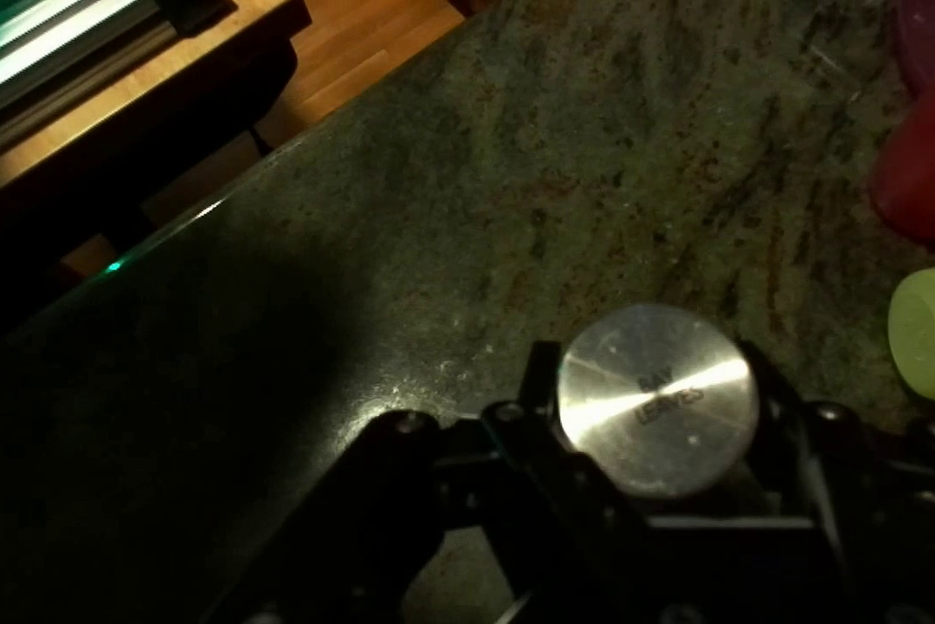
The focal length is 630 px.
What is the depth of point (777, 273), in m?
0.320
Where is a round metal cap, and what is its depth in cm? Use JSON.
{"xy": [657, 382], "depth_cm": 14.2}
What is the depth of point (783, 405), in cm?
13.3
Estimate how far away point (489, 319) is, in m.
0.311
